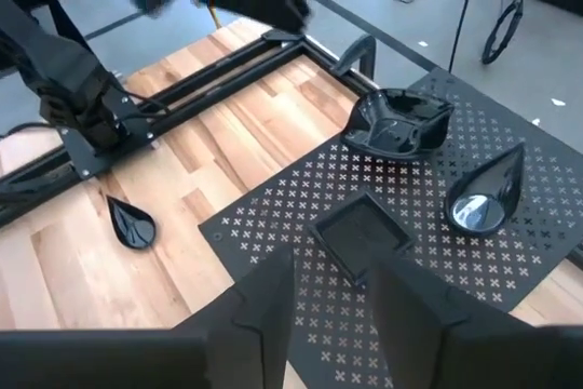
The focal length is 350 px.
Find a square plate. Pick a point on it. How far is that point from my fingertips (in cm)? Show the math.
Where the fingertips would meet: pixel (334, 257), depth ≈ 10.9 cm
Square plate: pixel (362, 231), depth ≈ 28.7 cm
Forward = object depth − fingertip depth = 28.7 − 10.9 = 17.8 cm
Right of the fingertips ≈ 4.0 cm
Down from the fingertips ≈ 1.0 cm
Total distance = √(forward² + right² + down²) = √(17.8² + 4.0² + 1.0²) = 18.3 cm
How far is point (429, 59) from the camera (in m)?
1.837
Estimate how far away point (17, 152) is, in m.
0.578
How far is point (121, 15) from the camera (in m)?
2.341
